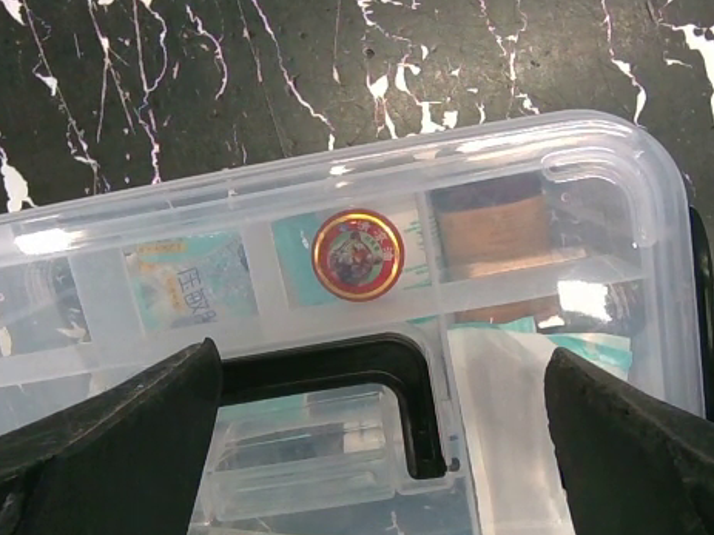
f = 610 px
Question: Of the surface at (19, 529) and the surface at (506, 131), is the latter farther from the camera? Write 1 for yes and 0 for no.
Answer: 1

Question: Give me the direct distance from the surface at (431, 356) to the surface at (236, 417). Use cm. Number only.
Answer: 5.3

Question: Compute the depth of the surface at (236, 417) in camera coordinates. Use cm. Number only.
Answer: 15.7

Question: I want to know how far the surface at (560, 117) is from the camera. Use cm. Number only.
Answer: 13.9

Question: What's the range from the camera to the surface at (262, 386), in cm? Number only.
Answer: 15.4

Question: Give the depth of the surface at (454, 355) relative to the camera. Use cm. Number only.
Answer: 14.9

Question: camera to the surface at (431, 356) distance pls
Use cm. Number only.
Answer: 14.9

